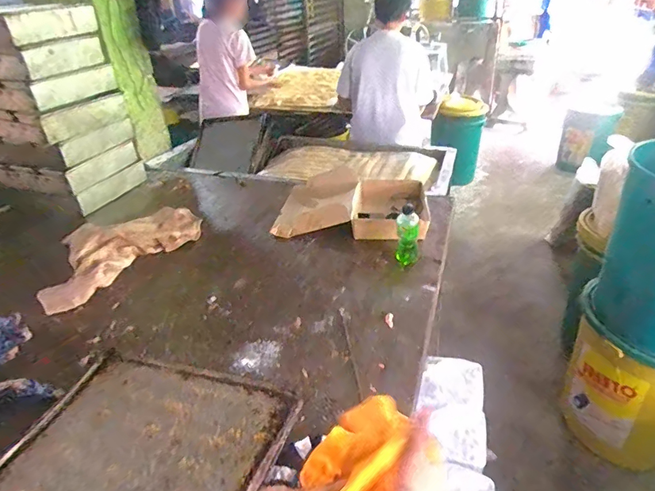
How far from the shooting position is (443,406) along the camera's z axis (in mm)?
1337

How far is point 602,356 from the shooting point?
4.566 feet

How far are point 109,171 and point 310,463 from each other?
5.007ft

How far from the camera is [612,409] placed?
54.14 inches

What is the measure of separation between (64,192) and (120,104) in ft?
1.229

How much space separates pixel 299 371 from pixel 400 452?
1.548 ft

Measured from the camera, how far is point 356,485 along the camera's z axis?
1.382ft

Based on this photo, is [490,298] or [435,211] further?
[490,298]

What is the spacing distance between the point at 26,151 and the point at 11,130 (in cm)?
7.7

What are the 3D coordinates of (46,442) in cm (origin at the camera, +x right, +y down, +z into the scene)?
(-49.2, 34.5, 82.8)

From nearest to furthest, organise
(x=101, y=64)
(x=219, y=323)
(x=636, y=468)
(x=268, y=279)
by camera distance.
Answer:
(x=219, y=323), (x=268, y=279), (x=636, y=468), (x=101, y=64)

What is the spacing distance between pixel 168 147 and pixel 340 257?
1.282 metres

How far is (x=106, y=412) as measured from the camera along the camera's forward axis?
868 millimetres

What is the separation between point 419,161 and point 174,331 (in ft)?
3.850

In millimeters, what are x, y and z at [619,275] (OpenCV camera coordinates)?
(952, 98, 1332)

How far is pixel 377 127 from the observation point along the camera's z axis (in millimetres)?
2236

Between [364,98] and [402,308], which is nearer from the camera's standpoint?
[402,308]

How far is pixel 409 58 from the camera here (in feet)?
6.626

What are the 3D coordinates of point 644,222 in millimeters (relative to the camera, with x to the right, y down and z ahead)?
(984, -70, 1245)

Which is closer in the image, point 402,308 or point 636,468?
point 402,308

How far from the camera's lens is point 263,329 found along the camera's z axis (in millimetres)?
1019

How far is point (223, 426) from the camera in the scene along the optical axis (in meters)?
0.815

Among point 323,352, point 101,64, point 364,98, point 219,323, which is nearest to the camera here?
point 323,352
